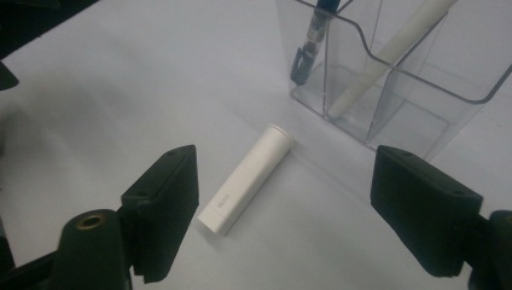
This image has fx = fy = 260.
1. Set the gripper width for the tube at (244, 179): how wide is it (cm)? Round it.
2 centimeters
